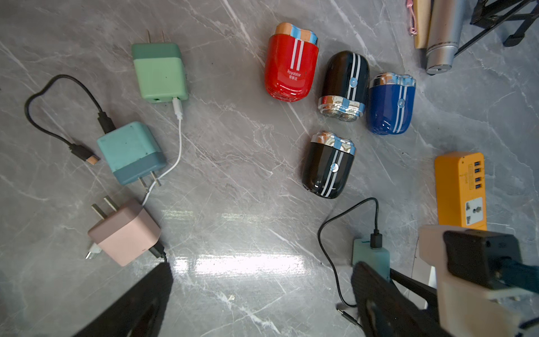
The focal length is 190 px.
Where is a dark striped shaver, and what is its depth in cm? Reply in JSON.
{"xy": [343, 100], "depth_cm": 21.2}
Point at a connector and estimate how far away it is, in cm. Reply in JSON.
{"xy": [79, 150], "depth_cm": 18.1}
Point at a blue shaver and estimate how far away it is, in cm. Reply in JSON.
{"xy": [392, 91], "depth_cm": 22.8}
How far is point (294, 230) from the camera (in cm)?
24.6
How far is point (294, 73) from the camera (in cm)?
19.8
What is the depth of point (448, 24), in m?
0.237
